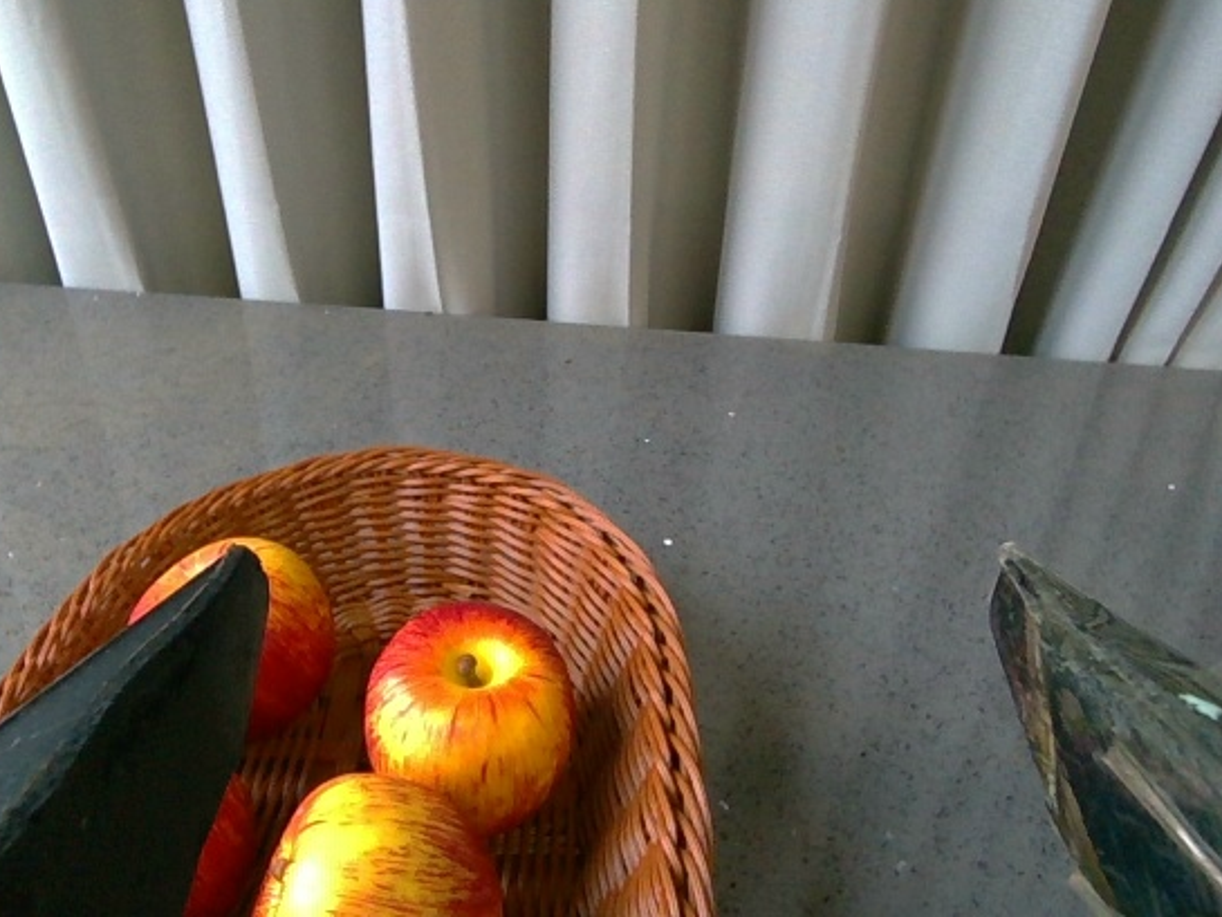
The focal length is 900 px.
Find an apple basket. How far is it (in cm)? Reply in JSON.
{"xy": [402, 530], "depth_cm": 41.6}
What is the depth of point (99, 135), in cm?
64.8
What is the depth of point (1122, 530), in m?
0.491
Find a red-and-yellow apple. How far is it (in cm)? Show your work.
Location: (373, 844)
Edges: (279, 845), (483, 845)
Apparent size = 483 - 279 = 204 px
Real size ≈ 5.3 cm
Distance = focal length * real size / apparent size = 900 * 5.3 / 204 = 23.4 cm
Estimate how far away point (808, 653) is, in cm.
41.3
